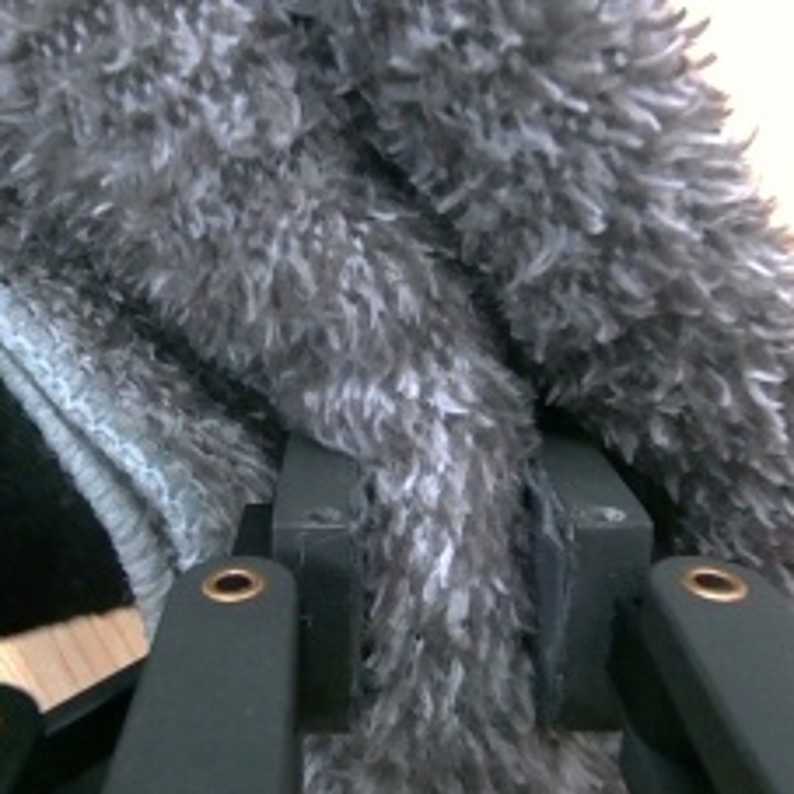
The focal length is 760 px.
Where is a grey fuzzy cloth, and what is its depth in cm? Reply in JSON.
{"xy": [355, 222], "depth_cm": 8.8}
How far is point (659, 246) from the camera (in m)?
0.08
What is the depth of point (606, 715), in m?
0.08
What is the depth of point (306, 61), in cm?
8.8
